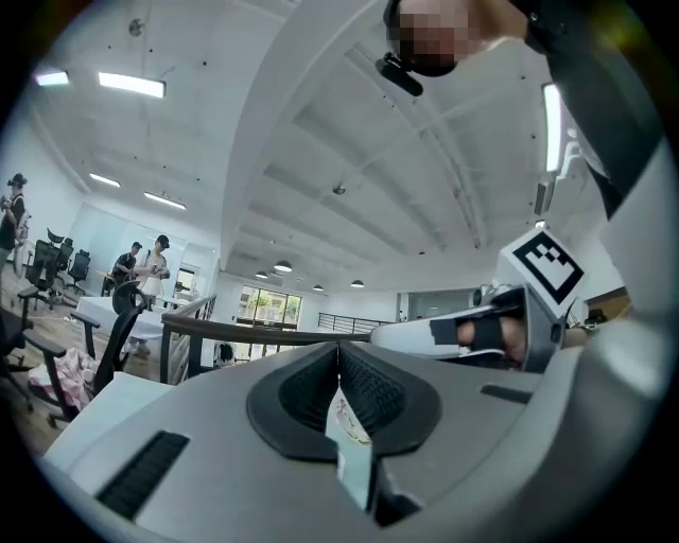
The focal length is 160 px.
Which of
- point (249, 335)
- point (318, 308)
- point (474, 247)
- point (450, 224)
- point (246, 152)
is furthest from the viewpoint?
point (318, 308)

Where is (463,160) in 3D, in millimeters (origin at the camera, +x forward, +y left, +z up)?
(1766, -1878, 1604)

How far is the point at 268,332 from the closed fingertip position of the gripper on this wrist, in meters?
0.859

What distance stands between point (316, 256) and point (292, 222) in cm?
224.6

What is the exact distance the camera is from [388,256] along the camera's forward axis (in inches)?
240.92

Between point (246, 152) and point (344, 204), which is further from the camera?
point (344, 204)

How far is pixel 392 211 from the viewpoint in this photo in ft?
11.844

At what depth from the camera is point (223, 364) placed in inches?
203.68

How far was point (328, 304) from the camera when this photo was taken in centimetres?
736.3

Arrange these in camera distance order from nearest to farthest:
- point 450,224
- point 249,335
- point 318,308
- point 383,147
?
point 249,335
point 383,147
point 450,224
point 318,308

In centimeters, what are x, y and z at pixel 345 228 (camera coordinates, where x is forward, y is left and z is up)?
(457.9, -21.2, 113.1)

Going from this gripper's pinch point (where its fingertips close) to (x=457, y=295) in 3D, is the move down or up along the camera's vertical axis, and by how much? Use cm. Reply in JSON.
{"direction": "down", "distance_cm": 98.7}

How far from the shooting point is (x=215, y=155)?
2263mm

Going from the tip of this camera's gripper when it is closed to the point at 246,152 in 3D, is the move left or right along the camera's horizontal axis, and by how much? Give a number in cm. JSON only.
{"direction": "left", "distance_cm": 67.0}

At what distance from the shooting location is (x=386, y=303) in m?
5.972

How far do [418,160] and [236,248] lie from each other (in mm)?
6780

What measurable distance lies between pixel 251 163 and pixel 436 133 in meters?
2.172

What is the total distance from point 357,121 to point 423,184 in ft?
5.439

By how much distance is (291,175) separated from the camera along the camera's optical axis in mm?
2867

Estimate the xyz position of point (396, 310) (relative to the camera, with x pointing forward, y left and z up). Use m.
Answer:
(5.688, -2.185, -1.621)

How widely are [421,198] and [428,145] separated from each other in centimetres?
142.5

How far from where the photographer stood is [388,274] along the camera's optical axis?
239.95 inches

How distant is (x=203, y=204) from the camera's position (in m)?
3.529

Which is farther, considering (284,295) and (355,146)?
(284,295)

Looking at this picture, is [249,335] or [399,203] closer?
[249,335]

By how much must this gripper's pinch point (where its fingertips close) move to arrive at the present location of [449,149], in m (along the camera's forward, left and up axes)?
(1.543, -1.542, 1.705)

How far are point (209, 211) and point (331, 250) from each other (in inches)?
167.70
